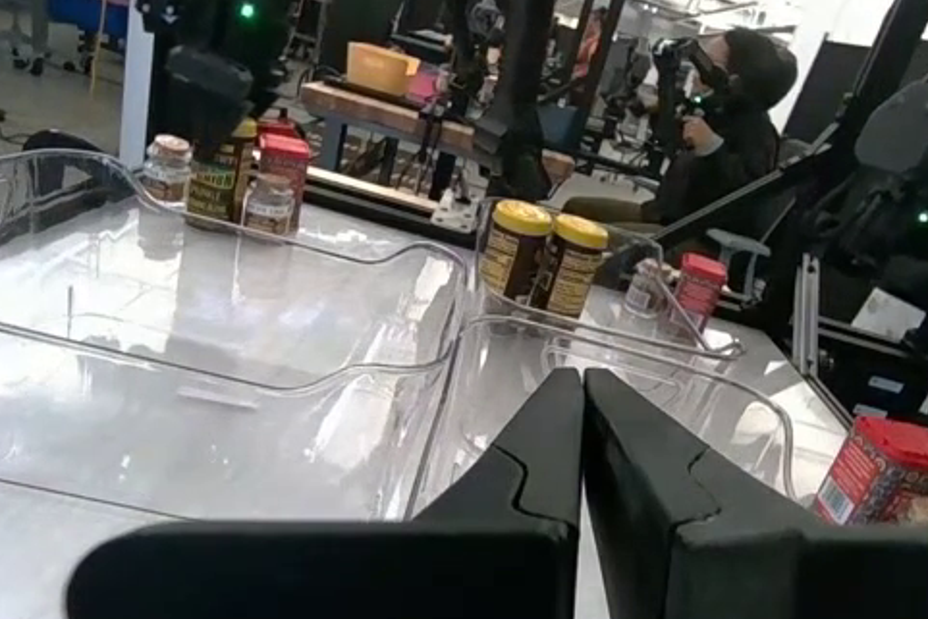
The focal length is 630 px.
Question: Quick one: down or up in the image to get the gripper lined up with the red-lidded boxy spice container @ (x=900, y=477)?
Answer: down

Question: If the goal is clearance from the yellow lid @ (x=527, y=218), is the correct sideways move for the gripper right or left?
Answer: right

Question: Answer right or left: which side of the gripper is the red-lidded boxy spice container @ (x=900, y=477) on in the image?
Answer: right

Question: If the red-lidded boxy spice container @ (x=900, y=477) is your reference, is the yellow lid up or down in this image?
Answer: up

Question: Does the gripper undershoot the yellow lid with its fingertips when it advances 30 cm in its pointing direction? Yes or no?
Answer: Yes

